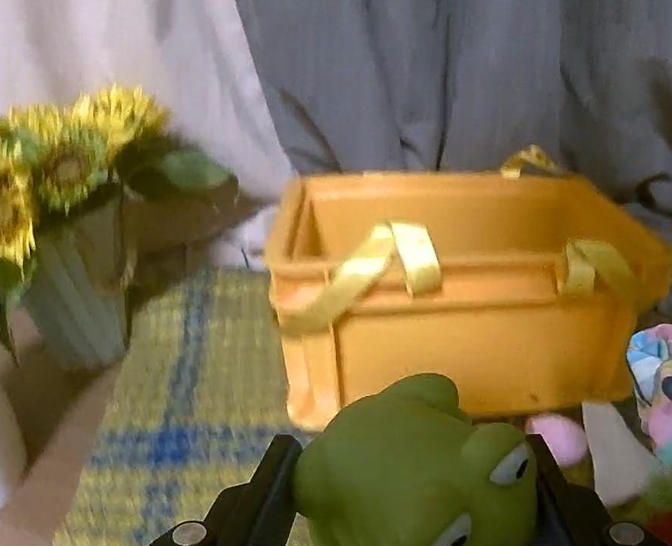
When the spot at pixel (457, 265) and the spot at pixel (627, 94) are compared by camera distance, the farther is the spot at pixel (627, 94).
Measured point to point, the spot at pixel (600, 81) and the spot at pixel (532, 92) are 91 millimeters apart.
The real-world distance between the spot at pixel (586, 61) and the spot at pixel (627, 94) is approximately 62 millimeters.
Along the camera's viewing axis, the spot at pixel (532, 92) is 429 millimeters out.
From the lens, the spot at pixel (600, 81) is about 429 millimeters away.
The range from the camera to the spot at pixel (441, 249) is 461 millimeters.
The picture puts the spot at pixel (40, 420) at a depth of 377 millimeters.
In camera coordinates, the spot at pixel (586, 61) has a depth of 439 millimeters.
